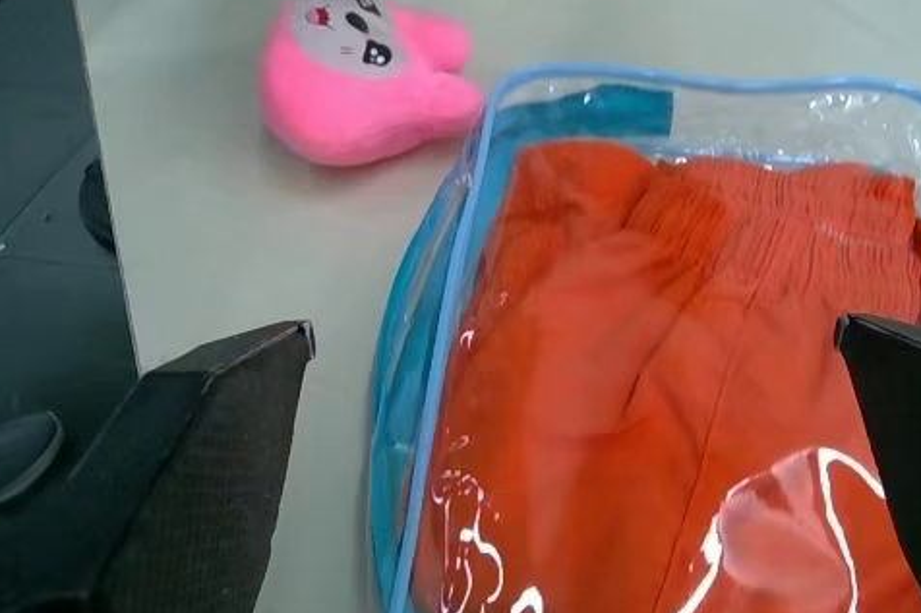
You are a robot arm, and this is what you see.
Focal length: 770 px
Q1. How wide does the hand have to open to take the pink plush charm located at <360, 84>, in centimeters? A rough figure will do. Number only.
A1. 8

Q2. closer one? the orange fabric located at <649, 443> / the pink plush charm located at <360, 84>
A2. orange fabric

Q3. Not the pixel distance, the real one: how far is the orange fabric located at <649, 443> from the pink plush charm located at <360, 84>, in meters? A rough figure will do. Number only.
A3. 0.18

